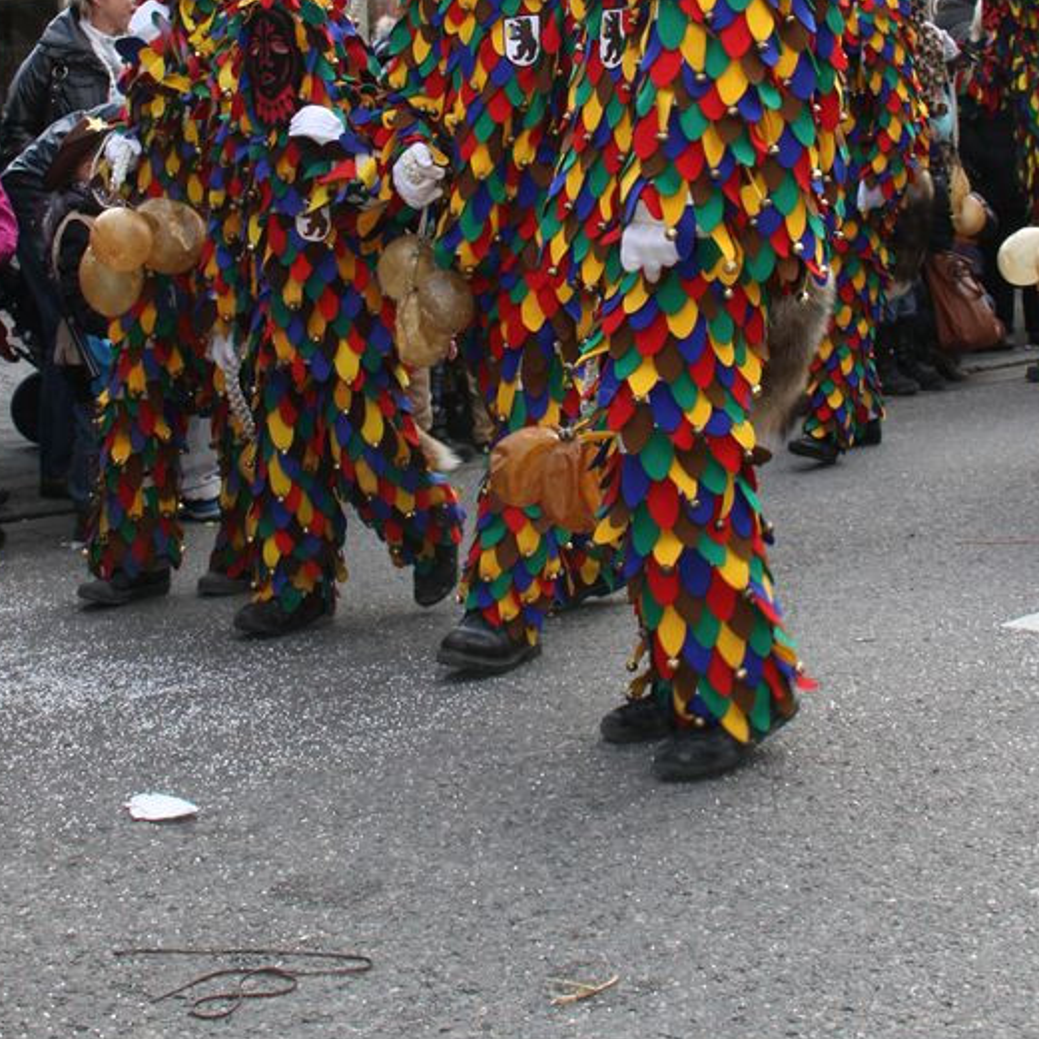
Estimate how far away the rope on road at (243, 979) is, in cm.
359.0
